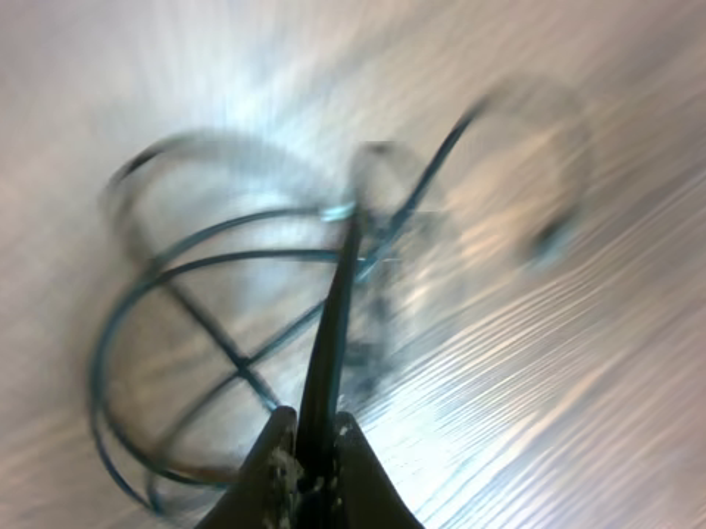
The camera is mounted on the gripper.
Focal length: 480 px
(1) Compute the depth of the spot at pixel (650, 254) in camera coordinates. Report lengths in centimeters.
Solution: 34.6 cm
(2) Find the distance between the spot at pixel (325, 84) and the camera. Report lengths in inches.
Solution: 10.9 in
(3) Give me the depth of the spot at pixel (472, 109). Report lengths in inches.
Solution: 11.9 in
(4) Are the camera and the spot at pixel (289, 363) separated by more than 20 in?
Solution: no
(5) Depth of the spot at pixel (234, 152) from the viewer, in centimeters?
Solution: 26.6 cm
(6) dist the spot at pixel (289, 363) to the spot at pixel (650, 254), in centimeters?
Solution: 26.3 cm
